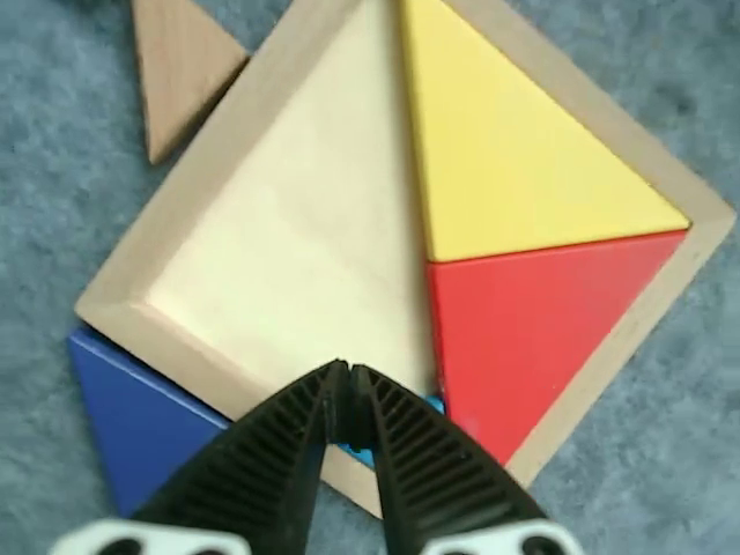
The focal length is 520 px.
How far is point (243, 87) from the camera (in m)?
0.122
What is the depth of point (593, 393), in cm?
13.9
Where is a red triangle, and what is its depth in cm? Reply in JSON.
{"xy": [533, 324], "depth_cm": 13.4}
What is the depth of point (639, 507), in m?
0.152
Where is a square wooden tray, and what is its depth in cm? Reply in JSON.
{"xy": [116, 308], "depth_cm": 12.4}
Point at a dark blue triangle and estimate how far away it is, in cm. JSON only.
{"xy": [127, 406], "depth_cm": 12.7}
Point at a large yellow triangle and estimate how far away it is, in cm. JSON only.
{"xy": [522, 150], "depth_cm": 12.8}
